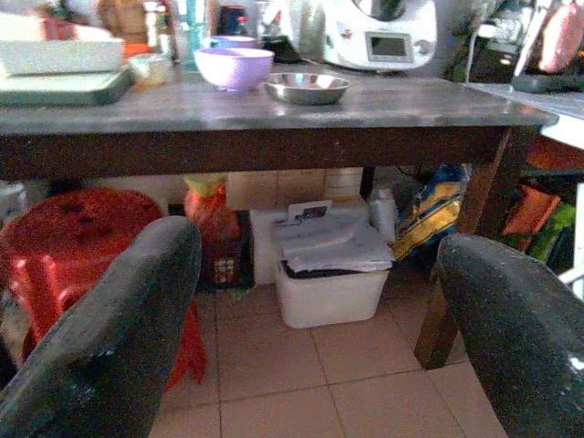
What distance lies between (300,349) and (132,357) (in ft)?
3.417

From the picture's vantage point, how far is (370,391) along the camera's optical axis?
0.941 m

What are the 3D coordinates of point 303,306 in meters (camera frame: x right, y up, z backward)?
(0.020, -0.249, -1.048)

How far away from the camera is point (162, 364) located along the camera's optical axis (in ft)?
0.251

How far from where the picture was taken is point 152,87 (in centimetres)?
65.7

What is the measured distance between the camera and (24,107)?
1.649 feet

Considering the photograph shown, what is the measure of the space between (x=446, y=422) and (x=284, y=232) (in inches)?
24.73

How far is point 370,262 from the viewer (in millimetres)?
1000

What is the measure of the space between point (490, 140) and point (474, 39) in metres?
0.516

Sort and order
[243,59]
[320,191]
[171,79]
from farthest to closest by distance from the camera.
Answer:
[320,191] > [171,79] > [243,59]

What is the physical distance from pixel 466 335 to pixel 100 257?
0.680 m

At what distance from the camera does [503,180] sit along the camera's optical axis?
699 mm

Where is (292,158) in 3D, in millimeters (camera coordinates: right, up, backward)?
(-6, 95, -590)

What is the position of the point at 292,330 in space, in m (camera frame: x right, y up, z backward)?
(-0.011, -0.336, -1.107)

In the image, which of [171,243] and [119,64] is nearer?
[171,243]

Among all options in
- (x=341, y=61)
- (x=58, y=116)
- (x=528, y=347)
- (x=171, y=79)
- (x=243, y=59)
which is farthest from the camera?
(x=341, y=61)

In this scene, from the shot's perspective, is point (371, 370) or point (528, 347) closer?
point (528, 347)

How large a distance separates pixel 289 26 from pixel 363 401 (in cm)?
100.9

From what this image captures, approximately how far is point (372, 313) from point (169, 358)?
43.89 inches

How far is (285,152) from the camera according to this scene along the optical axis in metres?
0.581

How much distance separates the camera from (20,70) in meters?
0.574

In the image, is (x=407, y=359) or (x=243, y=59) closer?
(x=243, y=59)

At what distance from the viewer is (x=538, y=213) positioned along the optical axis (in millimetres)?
1146
